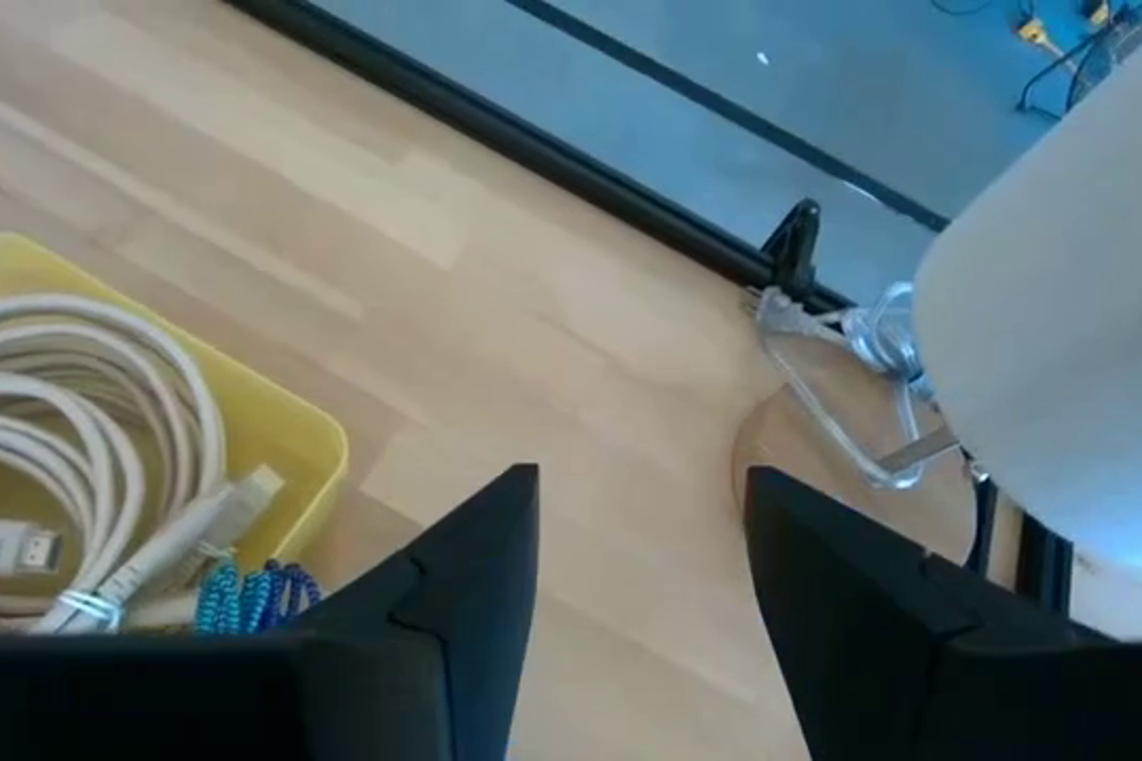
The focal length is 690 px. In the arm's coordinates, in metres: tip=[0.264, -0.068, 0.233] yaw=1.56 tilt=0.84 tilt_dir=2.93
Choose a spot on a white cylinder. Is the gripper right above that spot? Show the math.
White cylinder: at (1088, 313)
Going straight down, the gripper lands at: (488, 640)
Error right in the picture ≈ 0.142 m
Error up in the picture ≈ 0.071 m
Picture right, in the arm's axes = (cos(yaw), sin(yaw)) = (cos(1.56), sin(1.56)) = (0.011, 1.000)
Picture up, in the arm's axes = (-sin(yaw), cos(yaw)) = (-1.000, 0.011)
Move = error right * picture right + error up * picture up = 0.142 * (0.011, 1.000) + 0.071 * (-1.000, 0.011) = (-0.069, 0.143) m
New position = tip + move = (0.264, -0.068) + (-0.069, 0.143) = (0.195, 0.075) m
Distance to move = sqrt((-0.069)^2 + 0.143^2) = 0.159 m
Lined up (within 0.02 m)? 0.159 >= 0.02, so no
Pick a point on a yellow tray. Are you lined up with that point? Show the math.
Yellow tray: at (284, 434)
Going straight down, the gripper lands at: (488, 640)
Error right in the picture ≈ -0.103 m
Error up in the picture ≈ 0.083 m
Picture right, in the arm's axes = (cos(yaw), sin(yaw)) = (cos(1.56), sin(1.56)) = (0.011, 1.000)
Picture up, in the arm's axes = (-sin(yaw), cos(yaw)) = (-1.000, 0.011)
Move = error right * picture right + error up * picture up = -0.103 * (0.011, 1.000) + 0.083 * (-1.000, 0.011) = (-0.084, -0.102) m
New position = tip + move = (0.264, -0.068) + (-0.084, -0.102) = (0.180, -0.170) m
Distance to move = sqrt((-0.084)^2 + (-0.102)^2) = 0.132 m
Lined up (within 0.02 m)? 0.132 >= 0.02, so no
